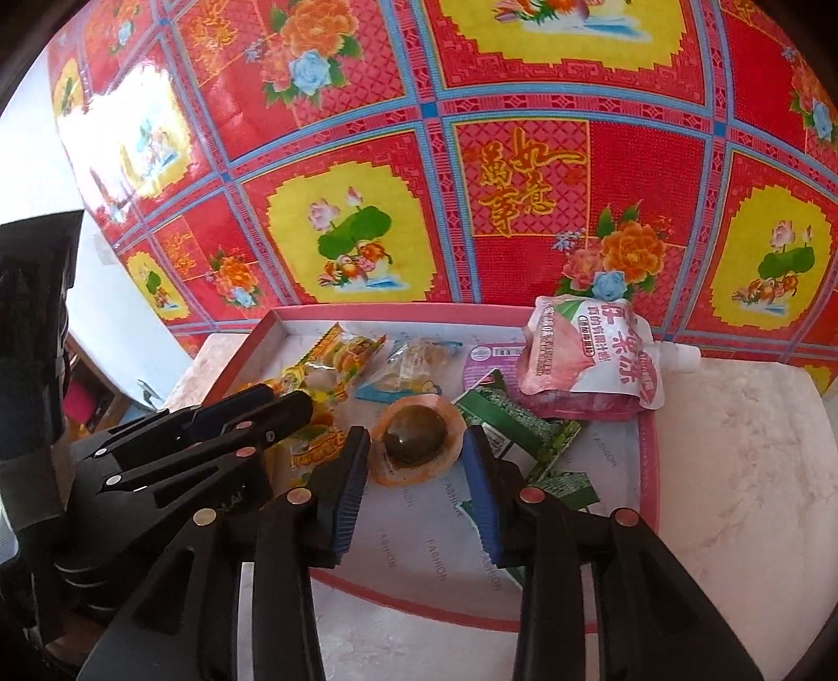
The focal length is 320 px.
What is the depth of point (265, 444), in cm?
12.0
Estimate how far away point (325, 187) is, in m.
0.166
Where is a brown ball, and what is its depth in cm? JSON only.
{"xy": [414, 438], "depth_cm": 12.3}
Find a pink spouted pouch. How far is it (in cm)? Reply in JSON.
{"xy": [586, 346], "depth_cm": 14.4}
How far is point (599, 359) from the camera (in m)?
0.134
